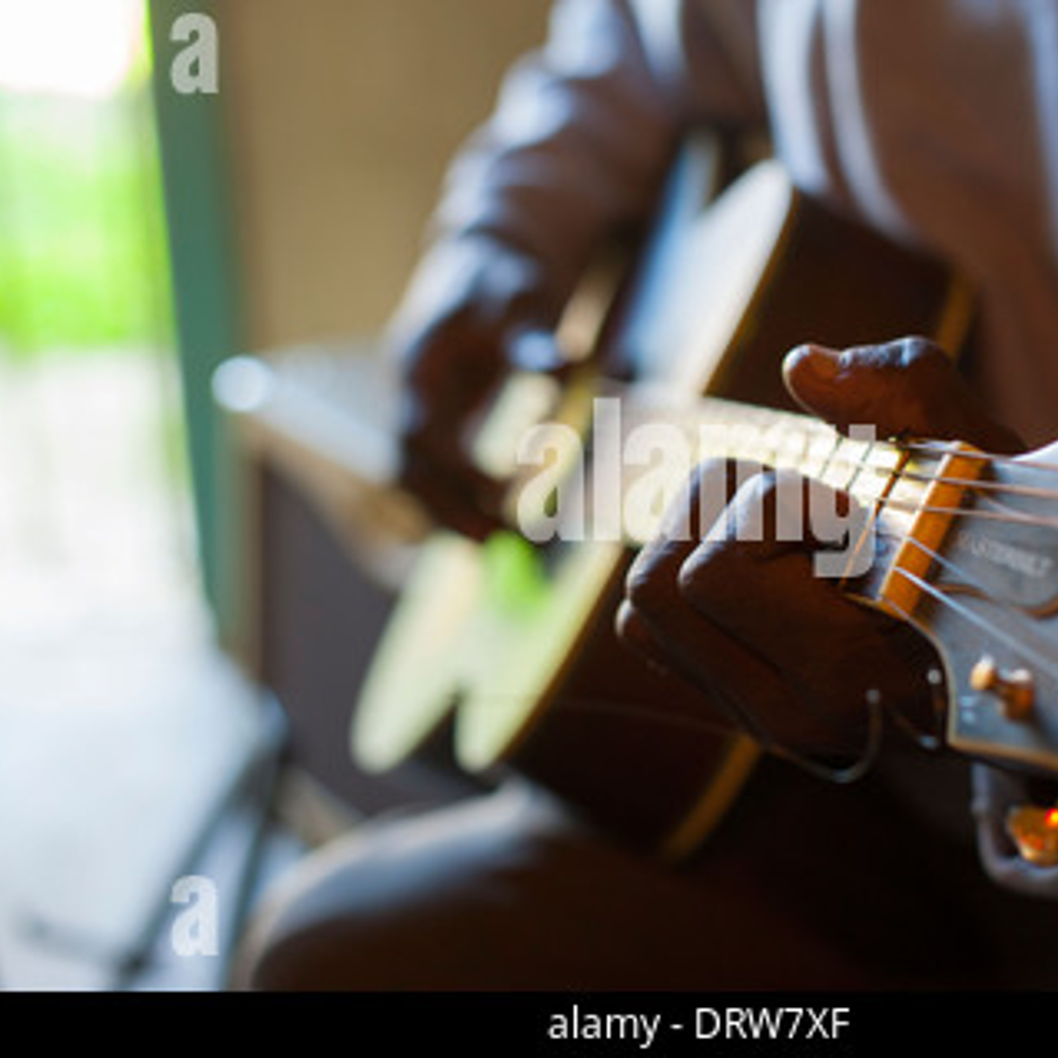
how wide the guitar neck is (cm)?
about 5.5 cm
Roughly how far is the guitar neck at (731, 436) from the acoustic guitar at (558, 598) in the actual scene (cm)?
about 18.3 cm
